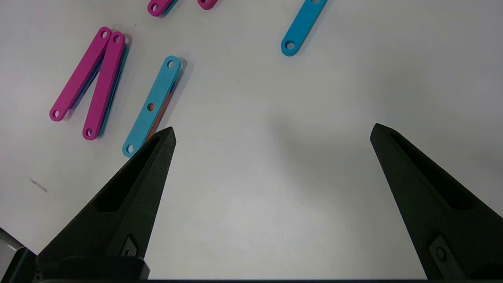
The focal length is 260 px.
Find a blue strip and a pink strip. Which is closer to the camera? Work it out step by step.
Blue strip: at (292, 34), depth ≈ 24.5 cm
Pink strip: at (84, 69), depth ≈ 30.0 cm
Comparison: 24.5 < 30.0
Closer: blue strip
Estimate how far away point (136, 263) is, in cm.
6.2
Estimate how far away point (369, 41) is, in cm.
23.6
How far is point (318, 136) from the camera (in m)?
0.238
